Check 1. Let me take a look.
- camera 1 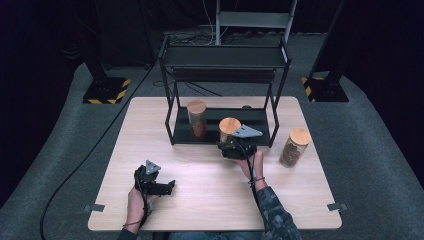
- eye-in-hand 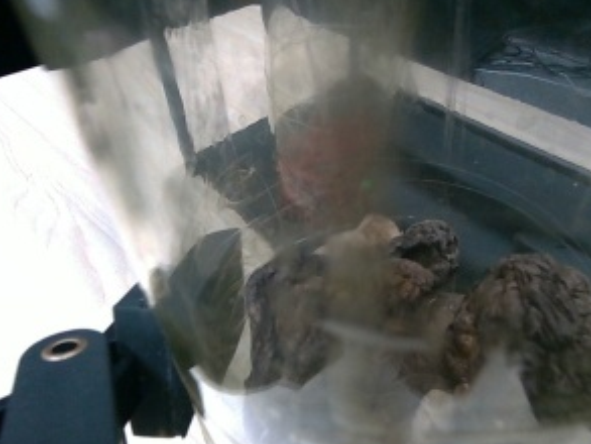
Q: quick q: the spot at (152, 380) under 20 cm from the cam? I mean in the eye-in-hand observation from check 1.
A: yes
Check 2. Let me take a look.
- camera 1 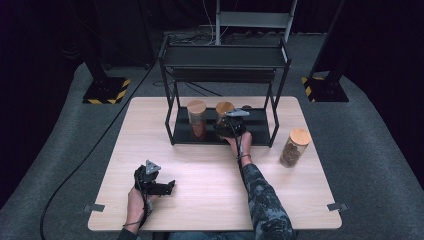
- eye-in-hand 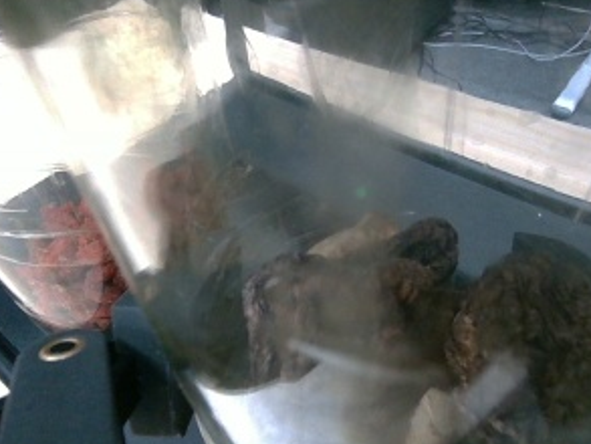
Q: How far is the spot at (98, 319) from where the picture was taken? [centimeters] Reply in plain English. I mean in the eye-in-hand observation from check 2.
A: The spot at (98, 319) lies at roughly 12.7 cm from the camera.
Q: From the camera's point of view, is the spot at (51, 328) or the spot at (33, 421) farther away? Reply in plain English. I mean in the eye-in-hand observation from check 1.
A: When the spot at (33, 421) and the spot at (51, 328) are compared by camera distance, the farther is the spot at (51, 328).
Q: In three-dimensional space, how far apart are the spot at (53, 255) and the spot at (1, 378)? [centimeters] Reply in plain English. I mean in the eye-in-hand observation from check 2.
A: The estimated distance from the spot at (1, 378) to the spot at (53, 255) is 6.8 cm.
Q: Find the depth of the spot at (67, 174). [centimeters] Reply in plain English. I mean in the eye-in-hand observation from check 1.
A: The depth of the spot at (67, 174) is 31.2 cm.
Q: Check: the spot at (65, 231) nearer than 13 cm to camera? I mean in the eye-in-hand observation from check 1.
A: no
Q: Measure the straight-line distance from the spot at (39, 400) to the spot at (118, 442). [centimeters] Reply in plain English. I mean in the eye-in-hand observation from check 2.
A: The Euclidean distance from the spot at (39, 400) to the spot at (118, 442) measures 1.3 cm.
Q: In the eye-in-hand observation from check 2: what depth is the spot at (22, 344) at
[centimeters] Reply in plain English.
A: The spot at (22, 344) sits 16.2 cm from the camera.
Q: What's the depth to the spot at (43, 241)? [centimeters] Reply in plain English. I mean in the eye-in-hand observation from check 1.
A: The scene depth at the spot at (43, 241) is 26.9 cm.
